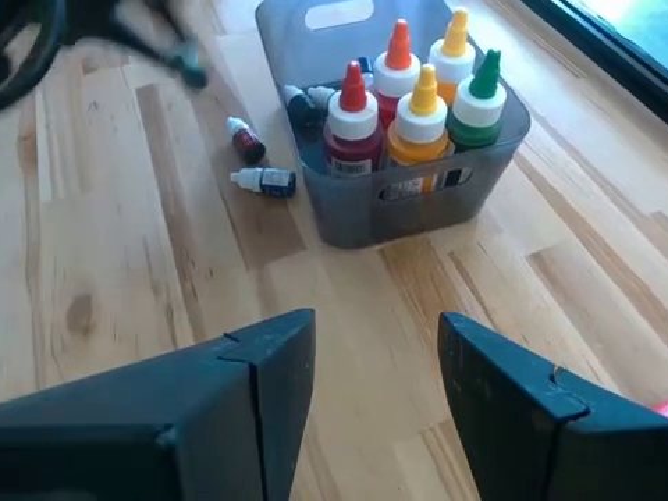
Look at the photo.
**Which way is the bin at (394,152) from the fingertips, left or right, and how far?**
0.018 m right.

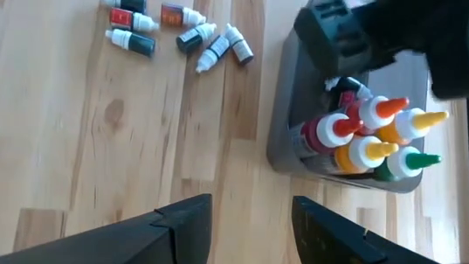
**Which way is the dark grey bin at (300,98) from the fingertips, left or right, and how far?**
0.075 m right.

